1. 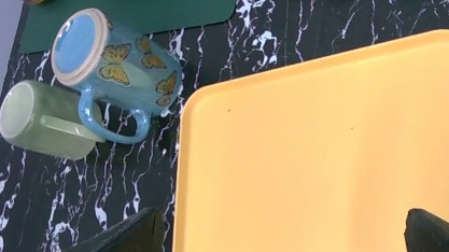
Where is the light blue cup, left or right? Left
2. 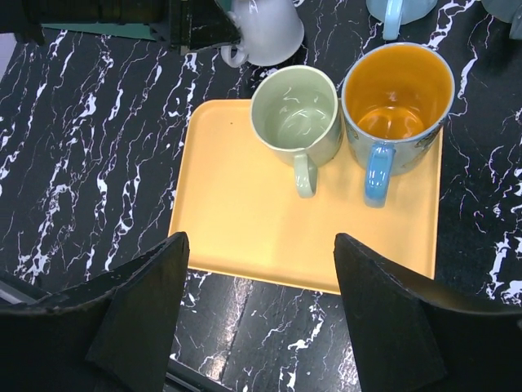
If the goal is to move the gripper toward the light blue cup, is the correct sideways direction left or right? Right
